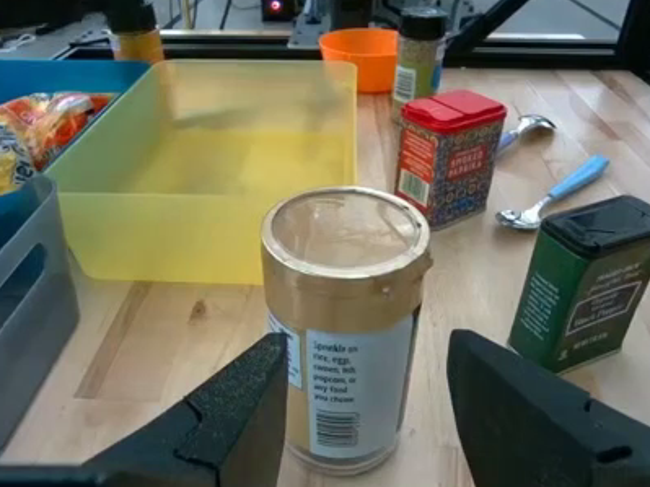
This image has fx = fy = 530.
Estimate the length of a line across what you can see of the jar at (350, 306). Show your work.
Real size ≈ 12.0 cm
Edge pixels: (342, 188), (362, 470)
Apparent size = sqrt((362 - 342)^2 + (470 - 188)^2) = 283 px
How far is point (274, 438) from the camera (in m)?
0.09
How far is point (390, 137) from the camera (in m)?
0.51
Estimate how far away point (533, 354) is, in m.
0.27
